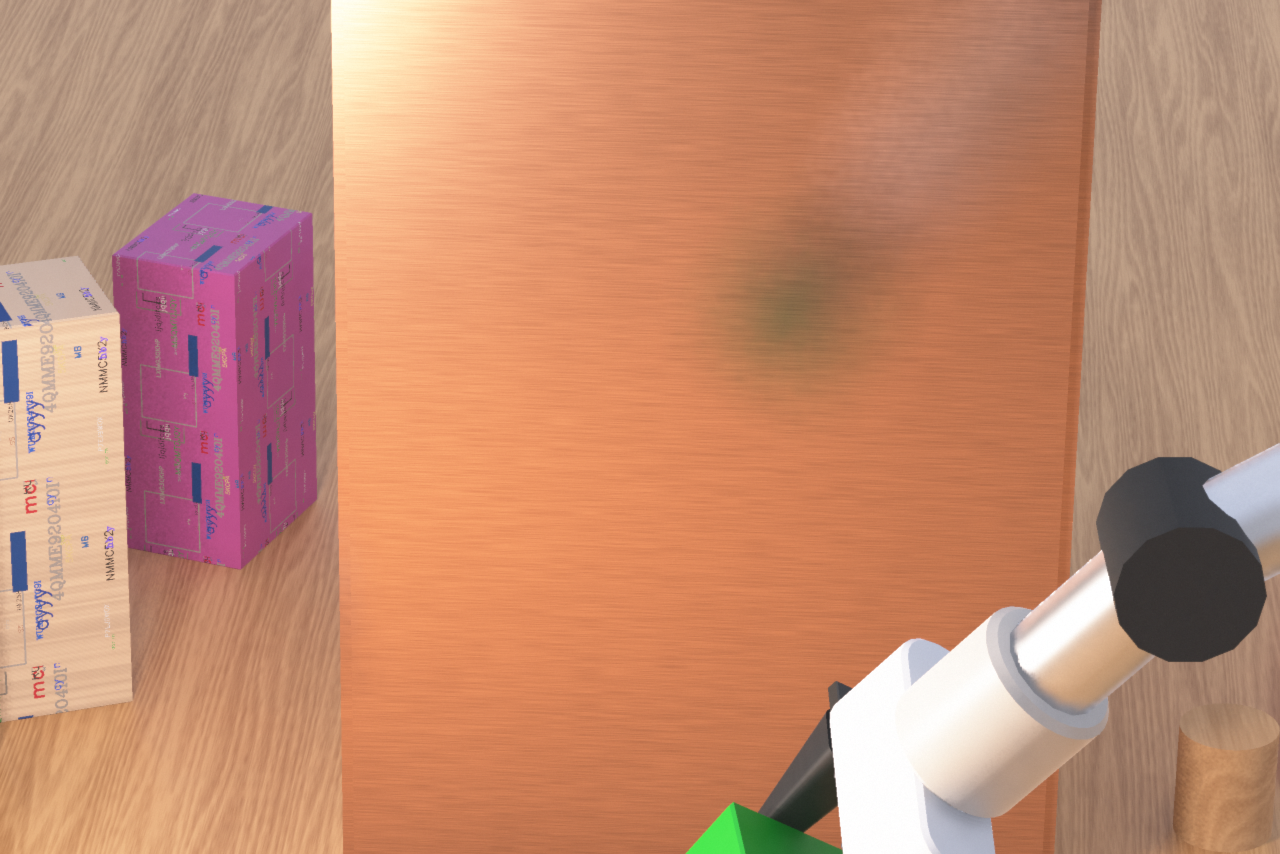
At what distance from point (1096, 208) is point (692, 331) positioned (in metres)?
0.907

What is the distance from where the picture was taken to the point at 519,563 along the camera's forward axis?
6.979 feet

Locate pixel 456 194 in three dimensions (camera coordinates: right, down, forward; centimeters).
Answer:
(-7.8, -9.8, 205.6)

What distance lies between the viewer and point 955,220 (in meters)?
2.050

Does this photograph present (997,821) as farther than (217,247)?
No

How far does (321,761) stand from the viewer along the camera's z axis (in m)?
2.297

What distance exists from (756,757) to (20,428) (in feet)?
1.265

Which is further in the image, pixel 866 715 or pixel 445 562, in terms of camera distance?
pixel 445 562

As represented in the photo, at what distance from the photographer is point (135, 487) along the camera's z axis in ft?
8.151

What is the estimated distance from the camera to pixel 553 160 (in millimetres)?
2048

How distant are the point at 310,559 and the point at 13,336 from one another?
294 mm

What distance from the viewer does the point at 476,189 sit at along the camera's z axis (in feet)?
6.742

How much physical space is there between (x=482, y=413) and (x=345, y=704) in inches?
6.24

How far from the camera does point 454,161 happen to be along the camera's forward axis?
2.050 meters

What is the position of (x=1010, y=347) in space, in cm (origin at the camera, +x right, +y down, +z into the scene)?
(15.8, -3.4, 207.2)

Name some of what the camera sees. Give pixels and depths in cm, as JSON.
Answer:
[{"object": "box", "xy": [217, 378], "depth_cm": 243.9}]

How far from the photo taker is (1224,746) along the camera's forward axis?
221.1cm

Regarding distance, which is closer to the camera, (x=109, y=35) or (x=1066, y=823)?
(x=1066, y=823)
